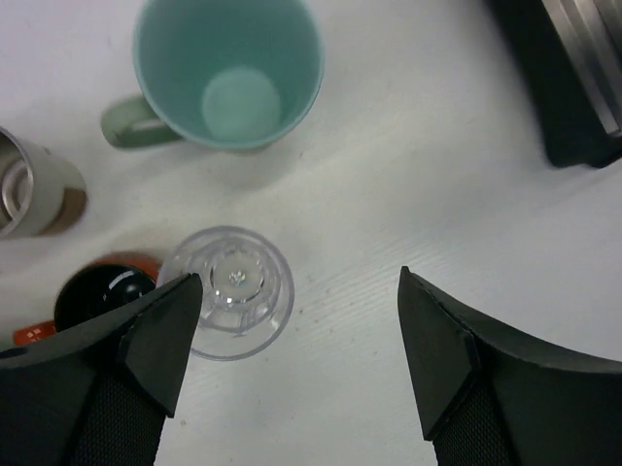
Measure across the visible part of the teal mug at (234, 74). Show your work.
Physical size ≈ 10.2 cm
Endpoints: (136, 74), (322, 74)
Apparent size = 322 − 136 = 186 px
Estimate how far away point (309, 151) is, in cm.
32.3
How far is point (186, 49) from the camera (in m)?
0.25
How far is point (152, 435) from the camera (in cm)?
10.8
